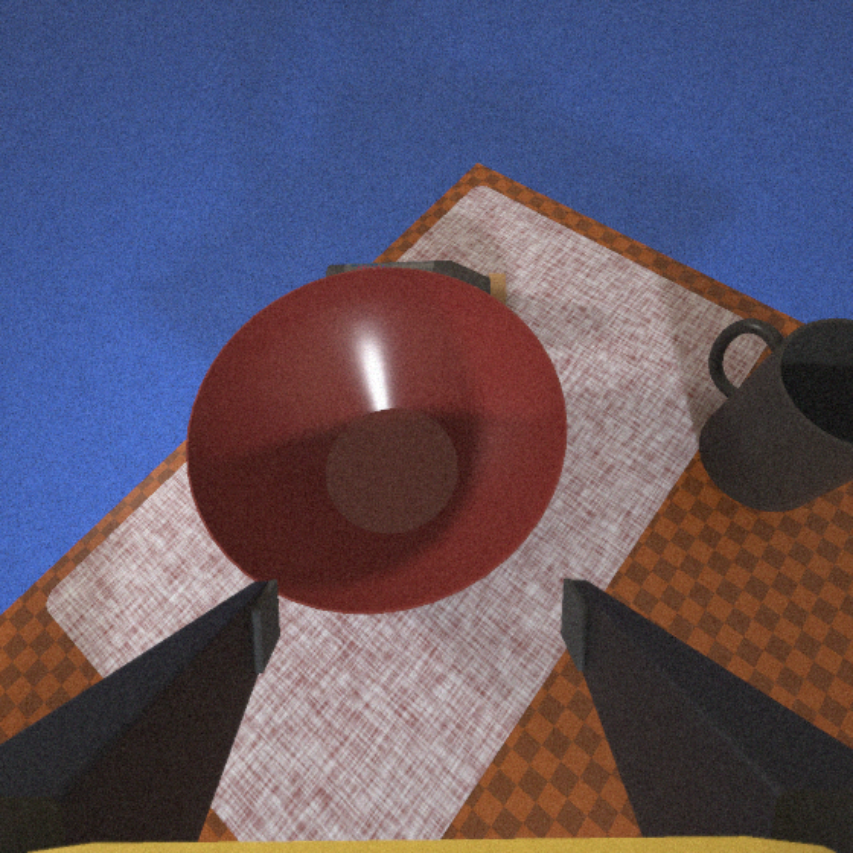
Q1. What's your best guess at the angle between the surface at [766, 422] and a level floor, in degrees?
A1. 90

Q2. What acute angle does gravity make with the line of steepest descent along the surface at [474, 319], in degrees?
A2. 26

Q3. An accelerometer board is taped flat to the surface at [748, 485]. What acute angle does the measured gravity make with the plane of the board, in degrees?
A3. 0

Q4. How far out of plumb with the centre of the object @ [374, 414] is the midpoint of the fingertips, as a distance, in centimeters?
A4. 14.0

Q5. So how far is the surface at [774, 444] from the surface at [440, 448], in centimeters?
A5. 22.7

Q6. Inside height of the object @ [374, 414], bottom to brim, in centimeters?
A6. 9.4

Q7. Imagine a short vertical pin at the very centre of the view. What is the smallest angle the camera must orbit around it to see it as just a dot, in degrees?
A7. 26

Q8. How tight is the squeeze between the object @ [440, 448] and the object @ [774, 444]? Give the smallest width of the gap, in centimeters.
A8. 12.2

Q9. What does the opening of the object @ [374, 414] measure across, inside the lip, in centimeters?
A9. 23.9

